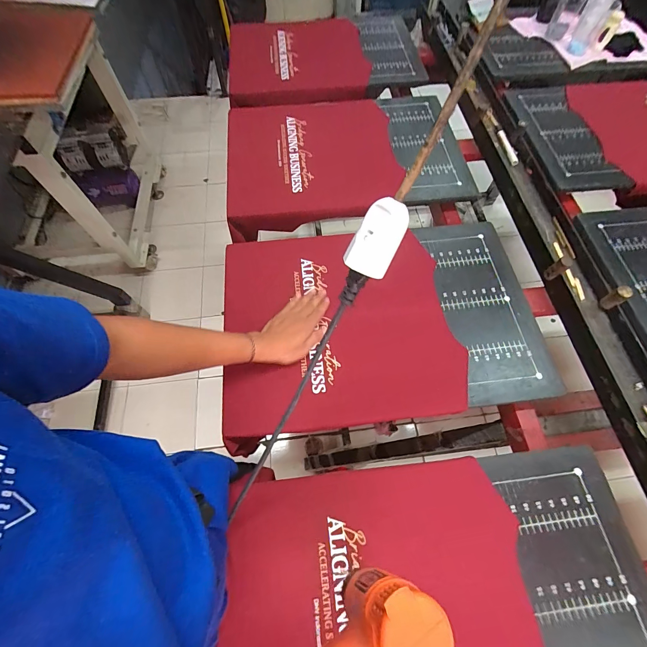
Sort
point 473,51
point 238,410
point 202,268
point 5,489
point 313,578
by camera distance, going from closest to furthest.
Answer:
point 5,489 < point 473,51 < point 313,578 < point 238,410 < point 202,268

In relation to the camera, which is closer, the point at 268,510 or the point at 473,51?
the point at 473,51

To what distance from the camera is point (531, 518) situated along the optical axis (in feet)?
1.581

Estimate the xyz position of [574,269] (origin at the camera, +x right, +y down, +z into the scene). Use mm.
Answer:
(534, -114, 682)

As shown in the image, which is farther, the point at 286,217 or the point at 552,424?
the point at 286,217

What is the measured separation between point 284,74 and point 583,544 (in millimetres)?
1398

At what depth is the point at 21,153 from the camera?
1.052m

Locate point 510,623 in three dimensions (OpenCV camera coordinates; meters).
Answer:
(0.246, 0.395, 0.422)

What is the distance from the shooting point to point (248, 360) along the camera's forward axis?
1.707 feet

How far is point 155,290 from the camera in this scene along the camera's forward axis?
189.3 cm

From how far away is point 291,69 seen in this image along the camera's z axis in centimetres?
110.1

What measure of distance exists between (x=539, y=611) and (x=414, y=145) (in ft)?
3.100

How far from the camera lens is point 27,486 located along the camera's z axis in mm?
203

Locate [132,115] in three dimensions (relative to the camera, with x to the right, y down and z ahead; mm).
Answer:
(-1086, -1181, 1825)

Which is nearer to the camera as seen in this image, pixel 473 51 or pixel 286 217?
pixel 473 51

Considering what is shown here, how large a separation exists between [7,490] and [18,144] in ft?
4.399

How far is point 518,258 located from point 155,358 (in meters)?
1.964

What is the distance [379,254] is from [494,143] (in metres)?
0.820

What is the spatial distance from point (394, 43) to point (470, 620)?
1.528m

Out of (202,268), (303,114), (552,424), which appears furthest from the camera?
(202,268)

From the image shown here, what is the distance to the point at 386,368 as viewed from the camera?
1.938 ft

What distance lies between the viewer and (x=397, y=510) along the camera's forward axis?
0.480m

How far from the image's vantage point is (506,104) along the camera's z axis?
0.935 metres
